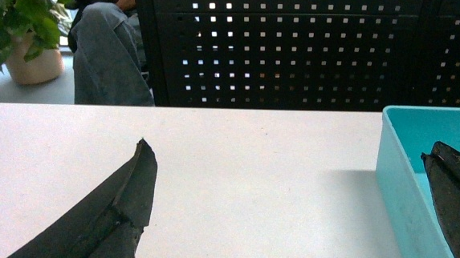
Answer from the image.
Advance the TCP 3 in along its approach direction: would it remain short of the blue box?
[A] No [B] Yes
B
The blue box is on the left or the right of the end effector?
[A] right [B] left
A
Give the up/down error between the gripper's forward axis and the blue box, measured in the wrist camera view.
[A] 6.4 in up [B] 6.4 in down
B
